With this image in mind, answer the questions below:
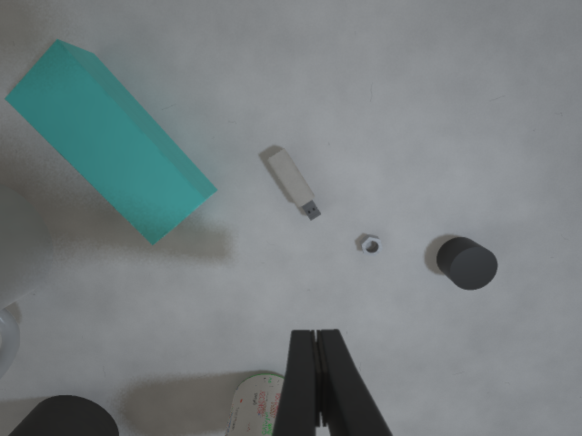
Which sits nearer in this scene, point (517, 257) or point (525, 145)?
point (525, 145)

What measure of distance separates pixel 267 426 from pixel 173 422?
0.364ft

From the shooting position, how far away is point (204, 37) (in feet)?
0.601

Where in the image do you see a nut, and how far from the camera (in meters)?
(375, 249), 0.214 meters

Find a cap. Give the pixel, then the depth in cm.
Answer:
(466, 263), 19.8 cm

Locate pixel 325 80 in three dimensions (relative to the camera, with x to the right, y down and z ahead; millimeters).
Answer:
(21, -84, 189)

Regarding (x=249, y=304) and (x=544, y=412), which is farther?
(x=544, y=412)

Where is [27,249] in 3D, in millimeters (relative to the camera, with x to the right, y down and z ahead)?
(-168, 20, 198)

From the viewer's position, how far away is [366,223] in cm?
21.2

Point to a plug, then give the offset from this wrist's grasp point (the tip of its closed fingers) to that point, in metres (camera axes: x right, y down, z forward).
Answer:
(294, 183), offset (-0.008, -0.075, 0.070)

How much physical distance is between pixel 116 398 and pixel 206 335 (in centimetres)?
9.8

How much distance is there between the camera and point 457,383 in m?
0.246

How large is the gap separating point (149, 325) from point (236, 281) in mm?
78

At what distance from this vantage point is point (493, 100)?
19.1cm

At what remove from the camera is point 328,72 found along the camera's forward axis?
0.187 m

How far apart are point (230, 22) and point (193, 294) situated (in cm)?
18.1

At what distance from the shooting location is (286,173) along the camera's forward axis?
7.52 inches

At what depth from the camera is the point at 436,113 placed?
193 millimetres

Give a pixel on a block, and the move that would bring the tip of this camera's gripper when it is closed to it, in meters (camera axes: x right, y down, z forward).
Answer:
(110,139), offset (-0.107, -0.096, 0.045)

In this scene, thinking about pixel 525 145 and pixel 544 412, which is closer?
pixel 525 145

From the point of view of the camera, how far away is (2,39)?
184 mm
